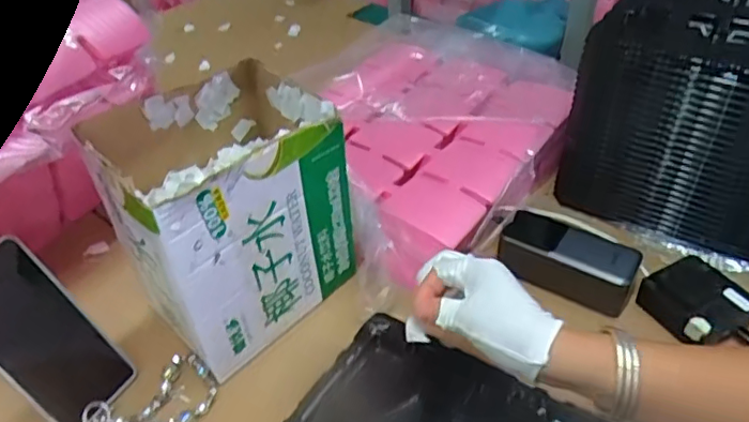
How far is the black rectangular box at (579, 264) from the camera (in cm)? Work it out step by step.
Edges: (500, 237), (633, 287)
Physical span ≈ 14.5 cm
Span in pixels = √((633 - 500)² + (287 - 237)²) = 142 px
Focal length ≈ 600 px
Distance = focal length × physical span / span in pixels = 600 × 14.5 / 142 = 61.3 cm
